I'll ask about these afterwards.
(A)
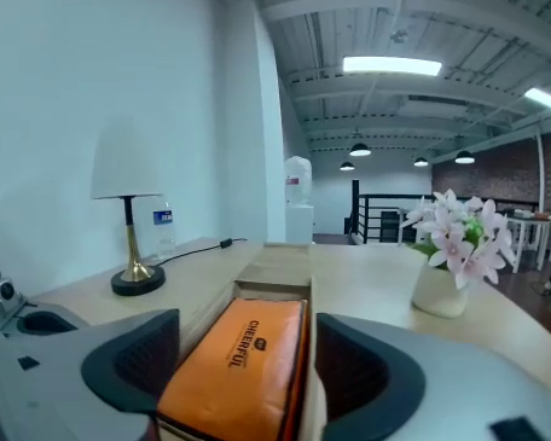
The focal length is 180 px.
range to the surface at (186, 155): 72.5 cm
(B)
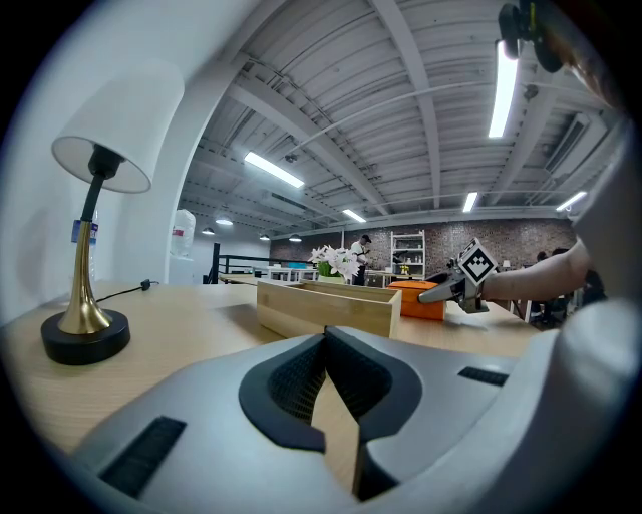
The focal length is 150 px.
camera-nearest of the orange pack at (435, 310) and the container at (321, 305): The container
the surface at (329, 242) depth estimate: 442.3 cm
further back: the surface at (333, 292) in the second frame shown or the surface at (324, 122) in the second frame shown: The surface at (324, 122) in the second frame shown
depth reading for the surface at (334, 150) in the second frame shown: 204.2 cm
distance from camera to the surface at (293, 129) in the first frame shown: 300.4 cm
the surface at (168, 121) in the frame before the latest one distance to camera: 60.8 cm
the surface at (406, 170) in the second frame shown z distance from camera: 250.5 cm
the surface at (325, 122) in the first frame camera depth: 379.9 cm
